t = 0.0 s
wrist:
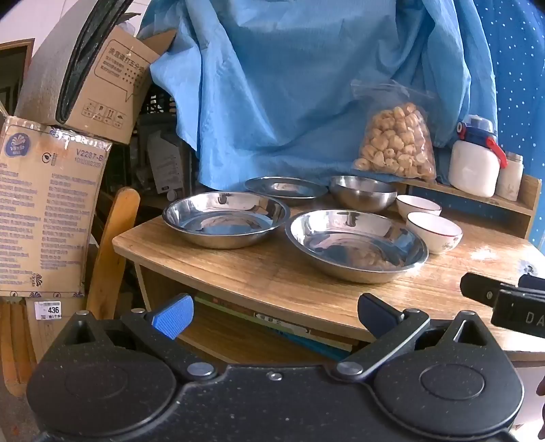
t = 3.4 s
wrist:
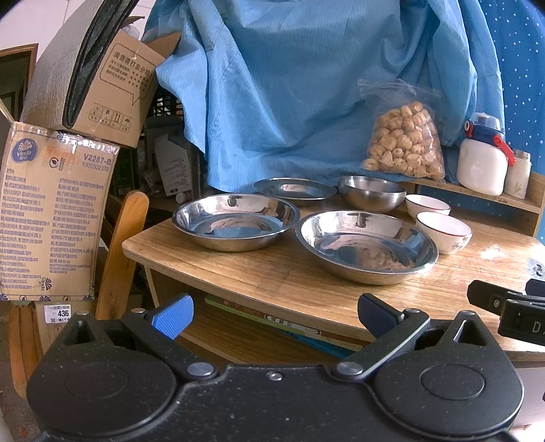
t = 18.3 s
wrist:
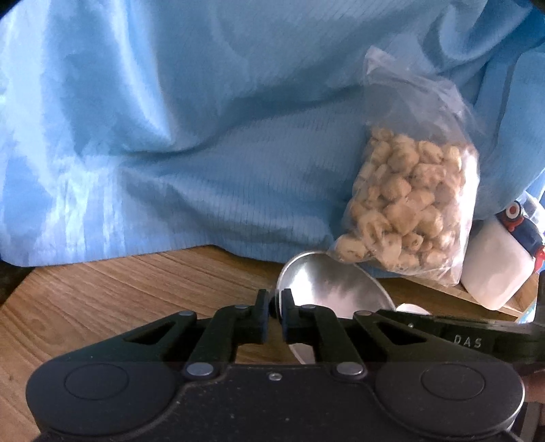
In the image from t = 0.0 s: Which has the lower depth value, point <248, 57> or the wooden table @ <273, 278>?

The wooden table @ <273, 278>

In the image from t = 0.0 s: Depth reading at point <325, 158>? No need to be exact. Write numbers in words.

Fifty-four centimetres

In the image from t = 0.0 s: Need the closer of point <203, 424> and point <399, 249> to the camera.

Point <203, 424>

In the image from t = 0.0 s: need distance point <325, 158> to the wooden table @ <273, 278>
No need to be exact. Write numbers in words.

Thirty-eight centimetres

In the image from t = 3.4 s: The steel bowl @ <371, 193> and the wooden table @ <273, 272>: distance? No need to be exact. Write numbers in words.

Twenty-two centimetres

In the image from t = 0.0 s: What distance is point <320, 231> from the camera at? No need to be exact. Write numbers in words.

Thirty-three centimetres

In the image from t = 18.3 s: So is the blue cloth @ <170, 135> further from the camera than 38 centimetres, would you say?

No

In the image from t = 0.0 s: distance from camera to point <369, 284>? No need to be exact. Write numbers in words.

Twenty-four centimetres

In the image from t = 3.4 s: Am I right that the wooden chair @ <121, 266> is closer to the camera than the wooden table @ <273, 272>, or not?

No

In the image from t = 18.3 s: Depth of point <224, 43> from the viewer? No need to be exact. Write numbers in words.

Sixteen centimetres

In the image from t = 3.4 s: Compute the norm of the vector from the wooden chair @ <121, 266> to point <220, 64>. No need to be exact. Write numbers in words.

Forty-three centimetres

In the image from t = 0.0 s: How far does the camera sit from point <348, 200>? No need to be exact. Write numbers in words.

Forty-one centimetres

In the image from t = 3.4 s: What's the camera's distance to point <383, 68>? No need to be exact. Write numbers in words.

Forty-four centimetres

